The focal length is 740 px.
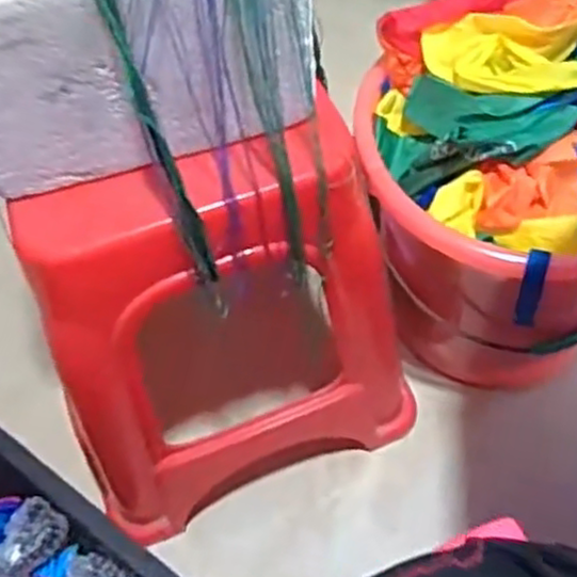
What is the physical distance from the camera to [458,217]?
2.433 ft

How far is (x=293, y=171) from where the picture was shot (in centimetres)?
59.6

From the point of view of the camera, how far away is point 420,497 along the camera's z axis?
94.9cm

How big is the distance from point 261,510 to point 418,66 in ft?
1.82

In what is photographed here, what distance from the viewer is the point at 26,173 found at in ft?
1.94

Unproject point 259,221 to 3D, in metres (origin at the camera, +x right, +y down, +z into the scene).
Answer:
(-0.023, -0.057, 0.616)

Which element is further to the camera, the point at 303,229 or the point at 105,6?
the point at 303,229

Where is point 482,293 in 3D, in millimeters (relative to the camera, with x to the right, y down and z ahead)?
(230, 5, 870)

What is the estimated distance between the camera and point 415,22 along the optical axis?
0.85m

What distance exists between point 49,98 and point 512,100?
475 mm

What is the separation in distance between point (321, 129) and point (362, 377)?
0.36m

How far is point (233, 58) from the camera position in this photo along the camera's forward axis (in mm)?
538

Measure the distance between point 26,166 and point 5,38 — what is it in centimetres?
12.3

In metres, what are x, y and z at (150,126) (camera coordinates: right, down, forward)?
(-0.099, -0.118, 0.533)

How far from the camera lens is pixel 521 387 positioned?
937mm

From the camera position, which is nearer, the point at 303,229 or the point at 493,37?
the point at 303,229

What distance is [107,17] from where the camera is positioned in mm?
485

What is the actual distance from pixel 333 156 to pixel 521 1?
0.36 m

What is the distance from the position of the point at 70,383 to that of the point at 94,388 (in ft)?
0.08

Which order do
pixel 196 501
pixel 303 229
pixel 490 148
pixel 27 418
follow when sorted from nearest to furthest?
pixel 303 229 < pixel 490 148 < pixel 196 501 < pixel 27 418

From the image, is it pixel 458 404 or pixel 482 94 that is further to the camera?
pixel 458 404

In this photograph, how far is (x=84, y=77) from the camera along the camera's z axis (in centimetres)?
52.8

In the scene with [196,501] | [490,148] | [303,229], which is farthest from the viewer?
[196,501]
